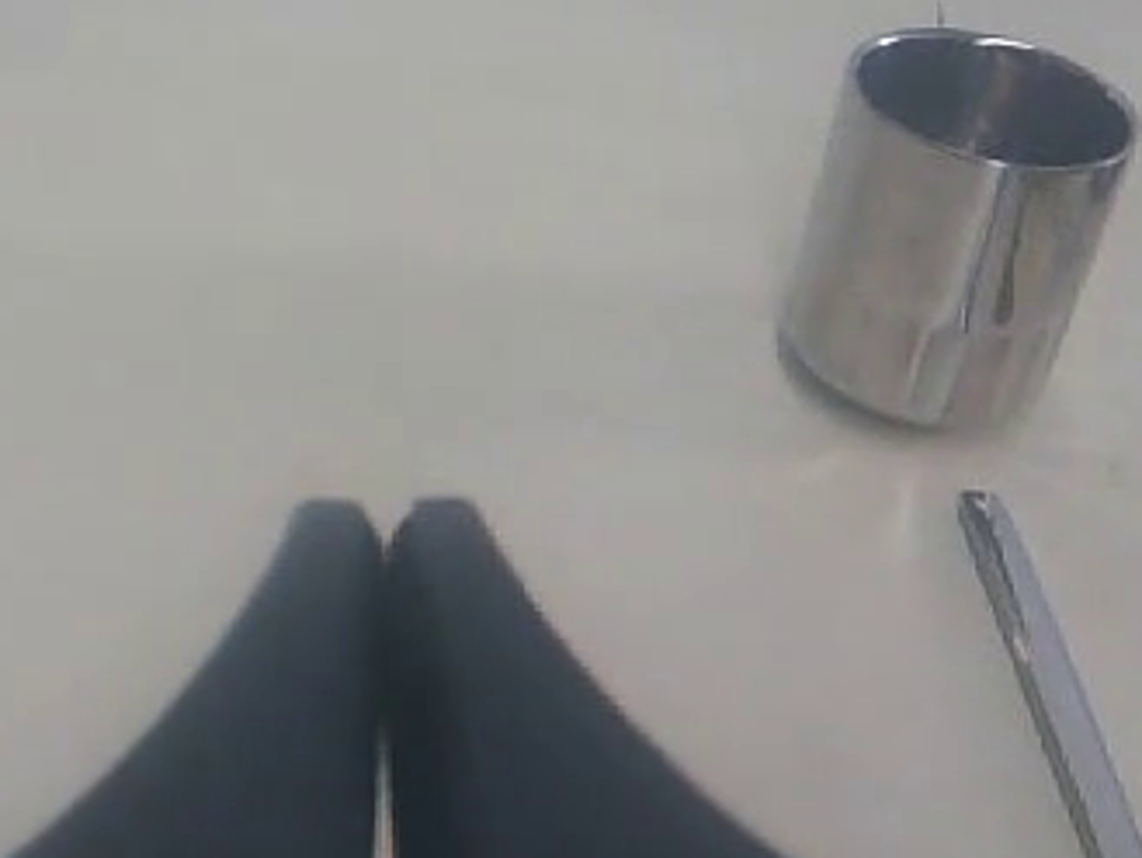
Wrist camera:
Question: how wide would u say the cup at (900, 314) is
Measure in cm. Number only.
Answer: 6.3

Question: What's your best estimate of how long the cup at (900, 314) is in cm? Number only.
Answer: 9.8

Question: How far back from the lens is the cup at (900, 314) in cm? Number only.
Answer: 39.7

